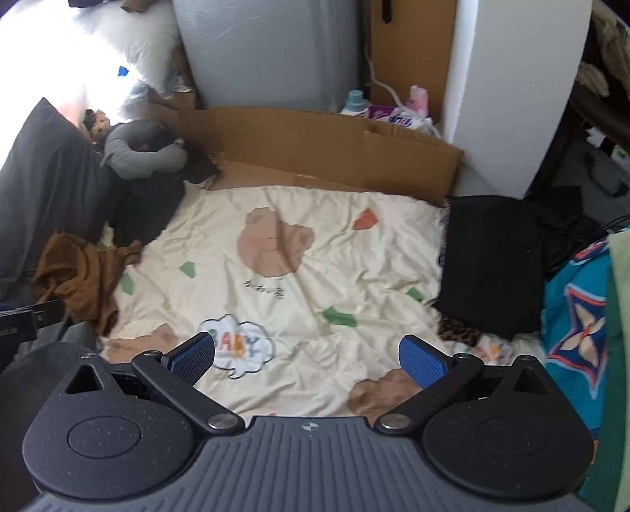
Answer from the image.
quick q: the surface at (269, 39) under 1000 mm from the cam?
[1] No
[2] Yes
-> 2
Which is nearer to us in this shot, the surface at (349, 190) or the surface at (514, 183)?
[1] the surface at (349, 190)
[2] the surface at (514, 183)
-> 2
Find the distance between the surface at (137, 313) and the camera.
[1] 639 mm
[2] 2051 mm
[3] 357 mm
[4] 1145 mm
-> 1
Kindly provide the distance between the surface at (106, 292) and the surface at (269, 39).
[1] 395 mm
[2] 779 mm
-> 2
